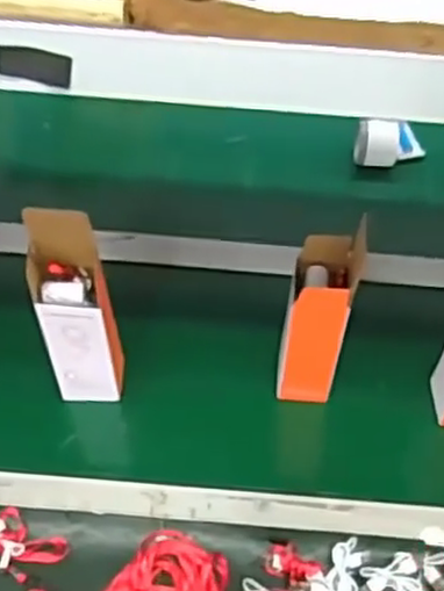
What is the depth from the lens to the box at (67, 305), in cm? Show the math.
Edges: (47, 209), (97, 402)
Real size across the view ≈ 20.1 cm
Size in pixels = √((97 − 47)² + (402 − 209)²) = 199 px
Focal length ≈ 800 px
Depth = focal length × real size / size in pixels = 800 × 20.1 / 199 = 80.8 cm
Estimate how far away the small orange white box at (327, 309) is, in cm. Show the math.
Edges: (363, 215), (320, 403)
Real size across the view ≈ 20.4 cm
Size in pixels = √((363 − 320)² + (403 − 215)²) = 193 px
Depth = focal length × real size / size in pixels = 800 × 20.4 / 193 = 84.6 cm
